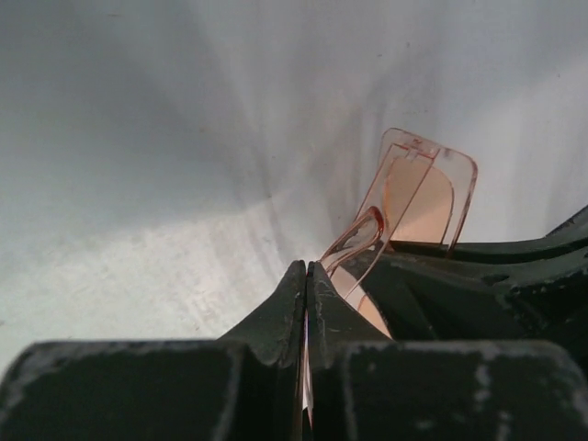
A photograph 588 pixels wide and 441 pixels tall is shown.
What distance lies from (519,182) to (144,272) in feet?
0.80

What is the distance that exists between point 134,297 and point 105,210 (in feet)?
0.13

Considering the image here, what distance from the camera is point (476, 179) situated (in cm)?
23.6

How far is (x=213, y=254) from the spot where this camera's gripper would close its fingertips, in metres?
0.04

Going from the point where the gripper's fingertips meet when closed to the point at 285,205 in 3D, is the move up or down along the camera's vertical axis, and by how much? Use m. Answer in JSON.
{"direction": "up", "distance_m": 0.025}

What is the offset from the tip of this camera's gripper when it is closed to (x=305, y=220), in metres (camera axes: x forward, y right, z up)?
(0.036, 0.001, 0.018)

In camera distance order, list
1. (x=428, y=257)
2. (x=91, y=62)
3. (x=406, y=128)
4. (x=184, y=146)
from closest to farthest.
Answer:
(x=91, y=62) → (x=184, y=146) → (x=428, y=257) → (x=406, y=128)

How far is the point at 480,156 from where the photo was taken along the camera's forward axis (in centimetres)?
22.8

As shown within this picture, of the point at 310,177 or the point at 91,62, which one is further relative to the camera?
the point at 310,177

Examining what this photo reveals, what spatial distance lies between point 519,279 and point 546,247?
3.0 cm

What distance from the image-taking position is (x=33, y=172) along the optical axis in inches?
4.81

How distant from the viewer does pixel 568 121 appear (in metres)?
0.26

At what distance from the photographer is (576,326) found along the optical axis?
106 millimetres

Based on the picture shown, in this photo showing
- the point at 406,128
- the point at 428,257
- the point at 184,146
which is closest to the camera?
the point at 184,146

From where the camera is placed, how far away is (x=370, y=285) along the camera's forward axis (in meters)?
0.19

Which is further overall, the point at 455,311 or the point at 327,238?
the point at 327,238

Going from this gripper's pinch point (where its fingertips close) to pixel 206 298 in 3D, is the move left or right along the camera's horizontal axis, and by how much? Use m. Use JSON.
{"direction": "left", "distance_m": 0.044}

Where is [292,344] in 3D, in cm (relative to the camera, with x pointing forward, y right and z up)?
(7.5, 0.0, -2.4)

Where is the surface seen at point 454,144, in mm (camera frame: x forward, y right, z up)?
(211, 88, 41)

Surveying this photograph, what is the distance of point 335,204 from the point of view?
7.44 inches

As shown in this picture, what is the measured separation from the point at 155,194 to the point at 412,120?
0.400 feet

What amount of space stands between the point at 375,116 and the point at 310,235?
0.06 metres

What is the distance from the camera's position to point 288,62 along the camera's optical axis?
144mm

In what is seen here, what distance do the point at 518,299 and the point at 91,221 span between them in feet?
0.47

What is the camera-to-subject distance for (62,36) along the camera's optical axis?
0.11 meters

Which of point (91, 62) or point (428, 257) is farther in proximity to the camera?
point (428, 257)

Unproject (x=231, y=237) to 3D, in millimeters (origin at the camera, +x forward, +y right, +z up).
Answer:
(169, -26, -7)
